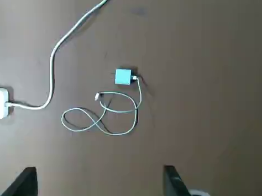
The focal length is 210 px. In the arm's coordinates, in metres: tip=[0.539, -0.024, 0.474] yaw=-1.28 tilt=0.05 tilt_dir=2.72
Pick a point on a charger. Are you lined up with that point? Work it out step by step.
Charger: pixel (124, 77)
Where the gripper would land: (116, 86)
Error right in the image ≈ 0.023 m
Error up in the image ≈ 0.030 m
Image right, in the arm's axes = (cos(yaw), sin(yaw)) = (cos(-1.28), sin(-1.28)) = (0.287, -0.958)
Image up, in the arm's axes = (-sin(yaw), cos(yaw)) = (0.958, 0.287)
Move = error right × image right + error up × image up = 0.023 × (0.287, -0.958) + 0.030 × (0.958, 0.287) = (0.035, -0.013) m
Goal = tip + move = (0.539, -0.024) + (0.035, -0.013) = (0.574, -0.037) m
Distance to move = √(0.035² + (-0.013)²) = 0.037 m
Lined up (within 0.02 m)? 0.037 ≥ 0.02, so no
